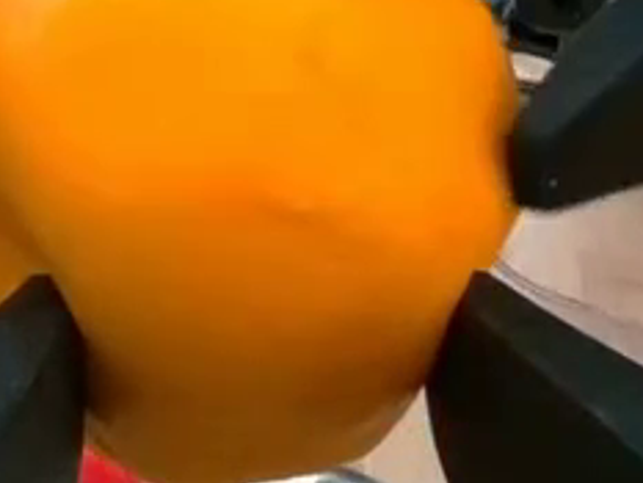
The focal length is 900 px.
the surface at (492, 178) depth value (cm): 9.9
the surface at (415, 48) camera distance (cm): 9.3
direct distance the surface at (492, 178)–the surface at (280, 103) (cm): 2.6
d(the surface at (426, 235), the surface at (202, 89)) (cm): 2.6
